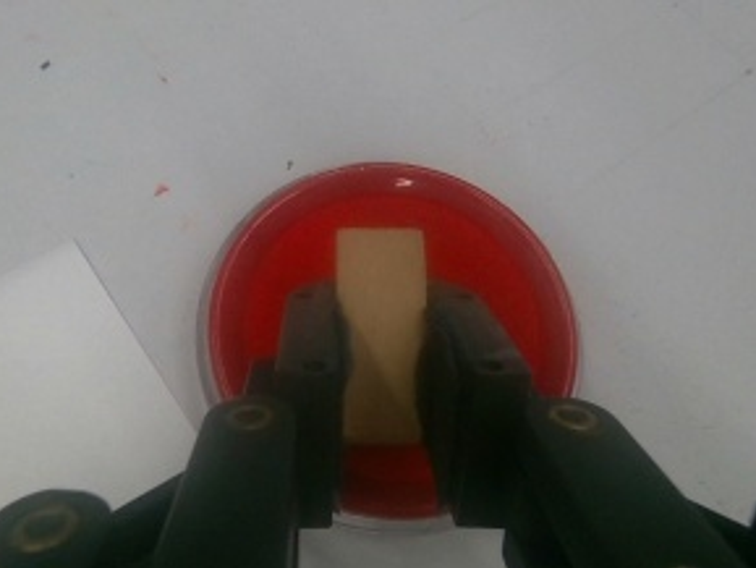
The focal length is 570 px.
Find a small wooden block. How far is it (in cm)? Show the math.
Pixel: (380, 255)
Edges: (380, 231), (380, 443)
Apparent span = 443 - 231 = 212 px
Real span ~ 3.5 cm
Depth = focal length * real span / apparent span = 570 * 3.5 / 212 = 9.4 cm
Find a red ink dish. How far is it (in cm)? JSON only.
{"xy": [487, 255], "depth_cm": 12.5}
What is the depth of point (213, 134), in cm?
14.6
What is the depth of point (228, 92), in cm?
15.1
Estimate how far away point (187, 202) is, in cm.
13.9
